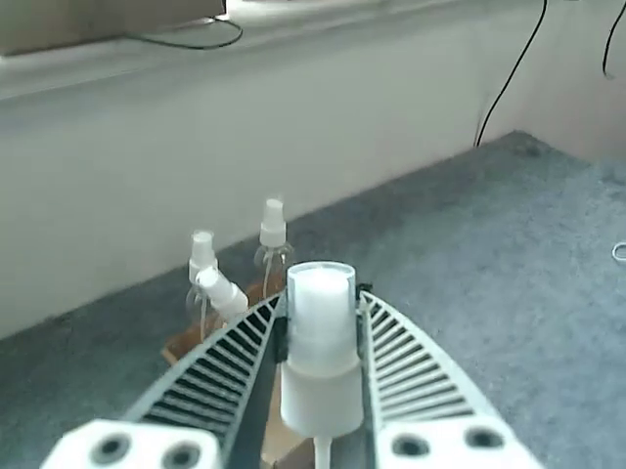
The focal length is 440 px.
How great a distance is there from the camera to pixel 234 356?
0.11 metres

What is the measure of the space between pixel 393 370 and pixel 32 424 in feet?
1.35

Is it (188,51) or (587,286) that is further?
(587,286)

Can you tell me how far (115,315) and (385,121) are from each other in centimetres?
41.5

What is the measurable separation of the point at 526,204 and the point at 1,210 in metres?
0.60

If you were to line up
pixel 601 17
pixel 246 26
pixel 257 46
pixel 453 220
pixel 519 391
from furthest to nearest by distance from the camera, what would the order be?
pixel 601 17 > pixel 453 220 > pixel 257 46 > pixel 246 26 > pixel 519 391

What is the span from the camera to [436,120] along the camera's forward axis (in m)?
0.66

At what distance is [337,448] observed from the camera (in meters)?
0.35

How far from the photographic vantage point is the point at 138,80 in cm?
41.5

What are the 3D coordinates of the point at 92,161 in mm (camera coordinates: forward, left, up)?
(428, 213, 70)

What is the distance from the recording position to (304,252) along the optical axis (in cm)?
54.1

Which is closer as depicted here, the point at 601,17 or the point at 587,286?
the point at 587,286

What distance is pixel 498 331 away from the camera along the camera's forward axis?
0.42 m

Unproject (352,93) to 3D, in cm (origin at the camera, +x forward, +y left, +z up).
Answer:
(55.1, -5.0, 17.6)

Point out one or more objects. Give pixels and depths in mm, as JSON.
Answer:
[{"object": "pale wall", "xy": [294, 108], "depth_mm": 518}]

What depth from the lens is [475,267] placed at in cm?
49.8

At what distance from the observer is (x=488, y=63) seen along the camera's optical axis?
656 mm

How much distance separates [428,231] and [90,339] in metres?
0.40
